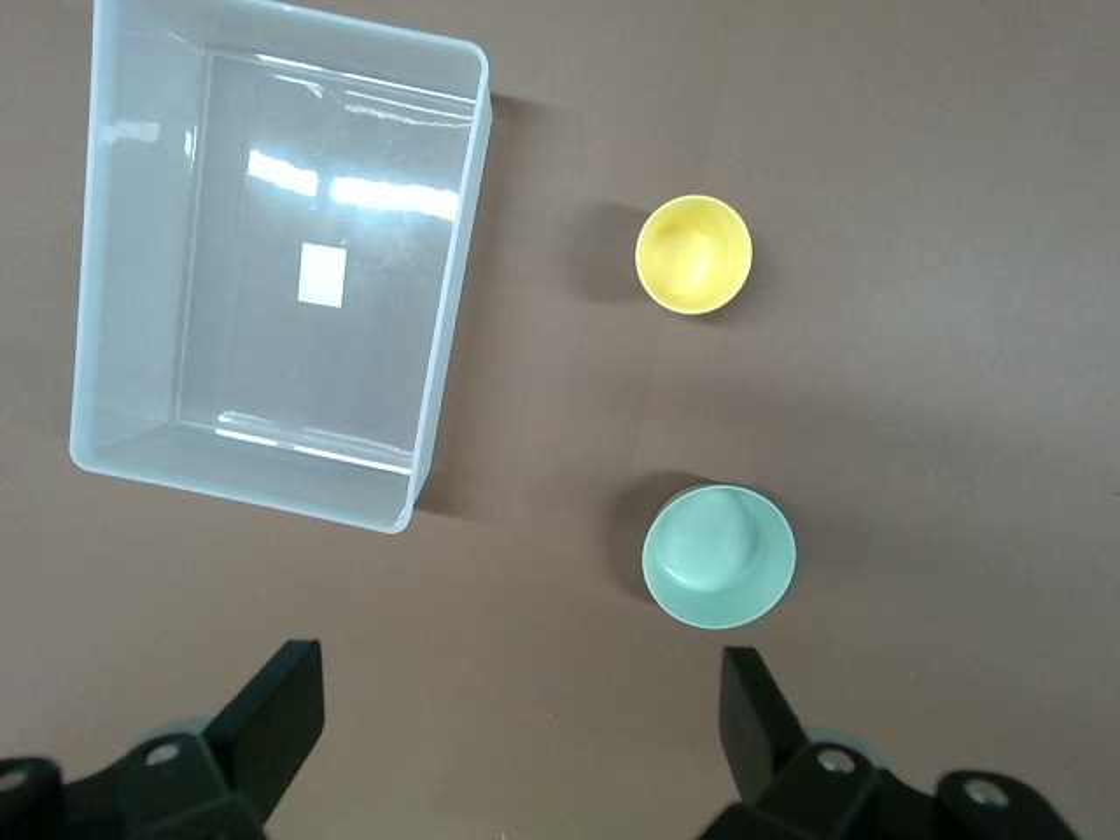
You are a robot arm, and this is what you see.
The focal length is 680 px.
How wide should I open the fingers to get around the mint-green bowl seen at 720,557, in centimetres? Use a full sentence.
The real width of the mint-green bowl seen at 720,557 is roughly 12.3 cm.
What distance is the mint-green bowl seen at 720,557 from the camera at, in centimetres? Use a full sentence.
Relative to the camera, the mint-green bowl seen at 720,557 sits at a depth of 57.7 cm.
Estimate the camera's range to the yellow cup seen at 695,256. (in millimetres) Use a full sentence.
The distance between the lens and the yellow cup seen at 695,256 is 525 mm.
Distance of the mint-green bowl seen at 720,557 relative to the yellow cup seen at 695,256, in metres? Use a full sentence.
Measured point to point, the yellow cup seen at 695,256 and the mint-green bowl seen at 720,557 are 0.250 m apart.
